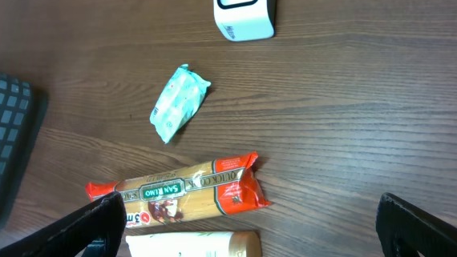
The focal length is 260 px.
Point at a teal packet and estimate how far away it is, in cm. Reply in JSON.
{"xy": [181, 98], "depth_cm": 43.9}
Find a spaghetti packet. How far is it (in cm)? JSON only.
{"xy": [212, 189], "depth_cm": 35.6}
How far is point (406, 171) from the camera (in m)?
0.309
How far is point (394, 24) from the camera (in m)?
0.358
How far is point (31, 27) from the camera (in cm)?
76.7
